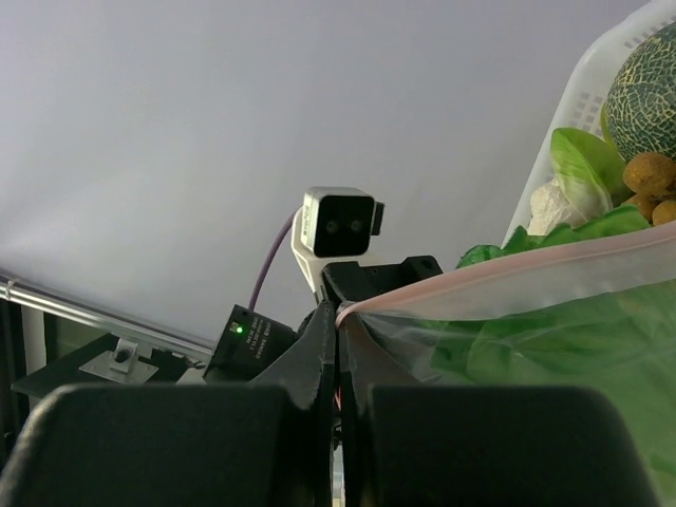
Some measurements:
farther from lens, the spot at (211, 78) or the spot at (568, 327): The spot at (211, 78)
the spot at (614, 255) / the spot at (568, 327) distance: 3.3 cm
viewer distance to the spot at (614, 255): 15.6 cm
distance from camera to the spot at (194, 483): 3.0 cm
